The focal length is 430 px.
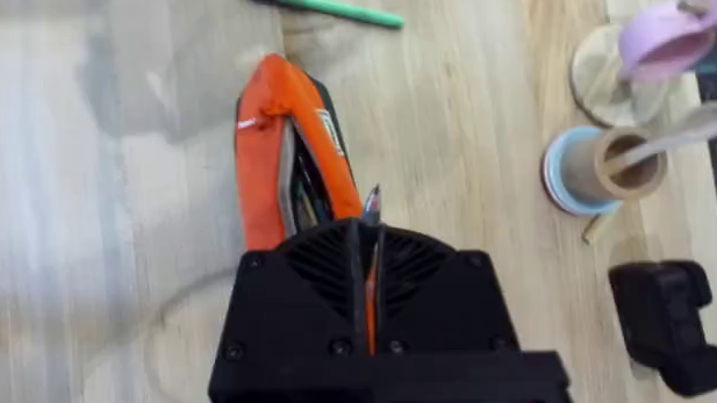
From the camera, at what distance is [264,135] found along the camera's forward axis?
0.941 ft

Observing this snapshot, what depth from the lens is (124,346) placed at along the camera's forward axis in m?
0.336

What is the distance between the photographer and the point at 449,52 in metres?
0.389

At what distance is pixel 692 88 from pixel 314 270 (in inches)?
17.96

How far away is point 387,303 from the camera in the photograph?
0.504 feet

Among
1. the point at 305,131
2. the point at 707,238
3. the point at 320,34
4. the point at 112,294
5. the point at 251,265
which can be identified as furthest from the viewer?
the point at 707,238

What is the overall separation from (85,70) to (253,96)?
0.516 ft

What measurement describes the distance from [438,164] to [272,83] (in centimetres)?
16.7

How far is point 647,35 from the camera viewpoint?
0.986 feet

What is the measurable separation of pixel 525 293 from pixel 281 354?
31.3 cm

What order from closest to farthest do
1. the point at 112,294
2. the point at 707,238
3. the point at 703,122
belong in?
the point at 703,122 → the point at 112,294 → the point at 707,238

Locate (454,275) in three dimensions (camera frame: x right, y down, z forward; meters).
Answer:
(0.036, 0.028, 0.158)

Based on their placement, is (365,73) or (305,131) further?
(365,73)

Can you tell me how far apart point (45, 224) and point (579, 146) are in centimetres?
43.9

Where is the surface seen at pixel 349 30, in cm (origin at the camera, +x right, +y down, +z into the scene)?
(-0.8, -15.2, 37.8)

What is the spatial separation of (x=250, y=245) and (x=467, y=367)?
211 mm

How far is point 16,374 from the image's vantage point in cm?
32.5

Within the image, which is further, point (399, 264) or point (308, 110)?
point (308, 110)

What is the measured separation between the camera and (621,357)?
0.391 m

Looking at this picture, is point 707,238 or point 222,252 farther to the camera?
point 707,238

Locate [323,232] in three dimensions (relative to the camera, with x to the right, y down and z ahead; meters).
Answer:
(-0.015, 0.013, 0.179)

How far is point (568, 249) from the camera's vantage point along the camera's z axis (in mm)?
392

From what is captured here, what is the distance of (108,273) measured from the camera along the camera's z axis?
0.338m
